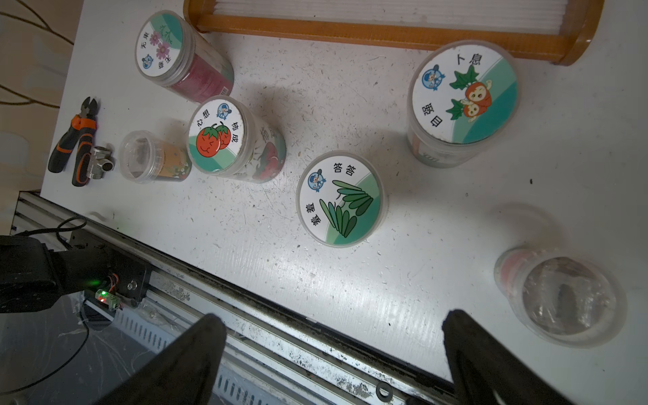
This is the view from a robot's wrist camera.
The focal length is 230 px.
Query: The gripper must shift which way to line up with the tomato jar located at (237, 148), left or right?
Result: My answer: left.
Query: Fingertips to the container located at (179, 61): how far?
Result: That's about 12.9 inches.
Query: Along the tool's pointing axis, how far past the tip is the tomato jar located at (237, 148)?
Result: I'd say 6.8 inches.
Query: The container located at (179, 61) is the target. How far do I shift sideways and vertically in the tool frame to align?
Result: It's 7.3 inches to the left and 4.1 inches up in the gripper's frame.
